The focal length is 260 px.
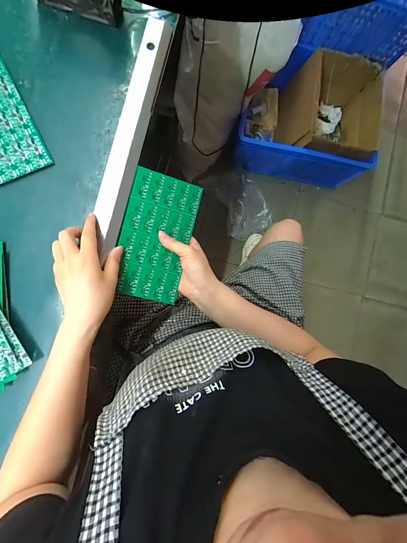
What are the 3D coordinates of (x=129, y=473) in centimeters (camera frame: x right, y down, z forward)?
(-5.7, 15.6, 20.2)

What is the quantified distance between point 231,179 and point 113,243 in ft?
2.601

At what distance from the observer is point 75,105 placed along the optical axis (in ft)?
1.300

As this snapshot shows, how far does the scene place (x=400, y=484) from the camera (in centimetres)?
17.3

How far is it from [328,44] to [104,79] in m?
0.960

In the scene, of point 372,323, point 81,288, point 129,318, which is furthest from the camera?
point 372,323

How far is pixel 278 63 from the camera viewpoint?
75.7 cm

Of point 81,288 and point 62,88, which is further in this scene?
point 62,88

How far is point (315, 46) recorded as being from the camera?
3.097ft

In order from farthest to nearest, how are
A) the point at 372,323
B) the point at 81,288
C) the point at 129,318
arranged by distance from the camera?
the point at 372,323 > the point at 129,318 > the point at 81,288

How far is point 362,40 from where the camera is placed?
2.977 feet

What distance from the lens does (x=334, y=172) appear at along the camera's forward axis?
104.3 centimetres

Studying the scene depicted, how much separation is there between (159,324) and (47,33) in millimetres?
505

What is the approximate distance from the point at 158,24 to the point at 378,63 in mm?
961

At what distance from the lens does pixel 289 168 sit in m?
1.063

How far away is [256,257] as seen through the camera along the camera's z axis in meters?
0.635

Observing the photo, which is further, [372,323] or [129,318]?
[372,323]

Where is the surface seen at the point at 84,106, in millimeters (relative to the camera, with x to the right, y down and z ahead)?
(-183, -253, 399)

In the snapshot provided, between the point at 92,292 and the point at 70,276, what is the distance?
35 millimetres

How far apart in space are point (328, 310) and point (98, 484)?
1377 mm

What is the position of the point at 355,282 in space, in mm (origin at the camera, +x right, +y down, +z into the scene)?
(722, 54, 1238)

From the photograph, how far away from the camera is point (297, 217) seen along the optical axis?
3.760 feet

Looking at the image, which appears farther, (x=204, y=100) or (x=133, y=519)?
(x=204, y=100)
